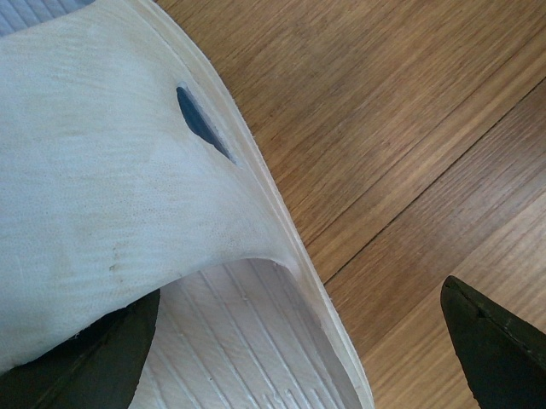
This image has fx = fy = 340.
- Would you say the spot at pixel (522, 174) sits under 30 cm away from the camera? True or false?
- true
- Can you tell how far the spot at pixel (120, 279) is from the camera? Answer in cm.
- 7 cm
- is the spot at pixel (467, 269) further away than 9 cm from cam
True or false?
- true
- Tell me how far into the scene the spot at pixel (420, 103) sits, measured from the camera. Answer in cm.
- 14 cm
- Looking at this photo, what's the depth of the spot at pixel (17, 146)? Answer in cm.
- 7 cm
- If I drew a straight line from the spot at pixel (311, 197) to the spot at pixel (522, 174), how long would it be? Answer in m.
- 0.10 m
